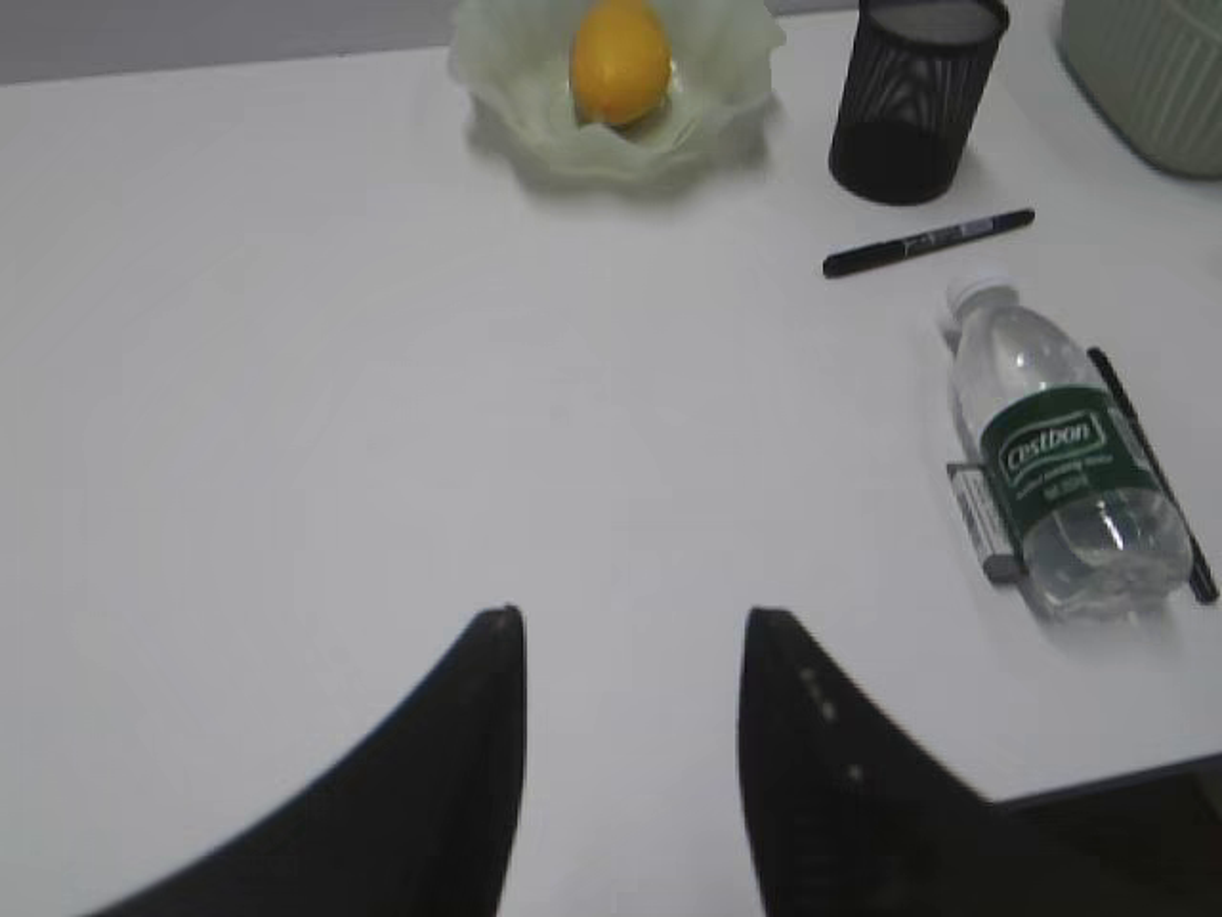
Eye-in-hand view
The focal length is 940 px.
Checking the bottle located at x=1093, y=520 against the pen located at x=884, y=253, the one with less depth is the bottle.
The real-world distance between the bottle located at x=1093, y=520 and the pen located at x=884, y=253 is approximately 0.214 m.
